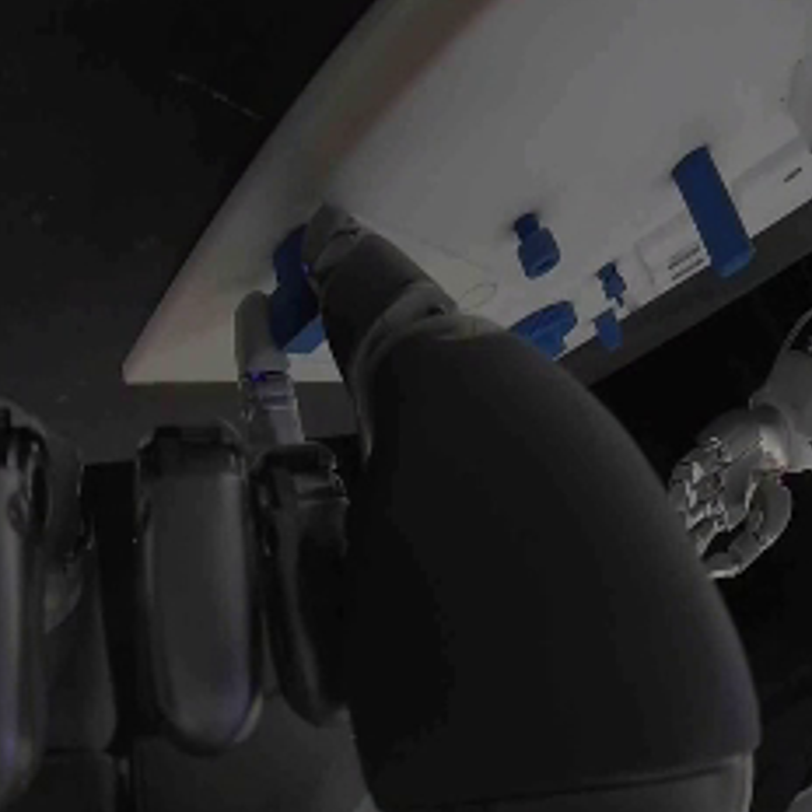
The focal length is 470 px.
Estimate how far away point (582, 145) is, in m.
0.121
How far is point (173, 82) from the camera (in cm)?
8.6
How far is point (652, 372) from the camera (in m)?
0.861
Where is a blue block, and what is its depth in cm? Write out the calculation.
Position in the image: (698, 176)
Opposite edges: (687, 157), (739, 268)
Span in the image = sqrt((739 - 687)**2 + (268 - 157)**2) = 123 px
Actual span ~ 3.7 cm
Depth = focal length * actual span / span in the image = 470 * 3.7 / 123 = 14.1 cm
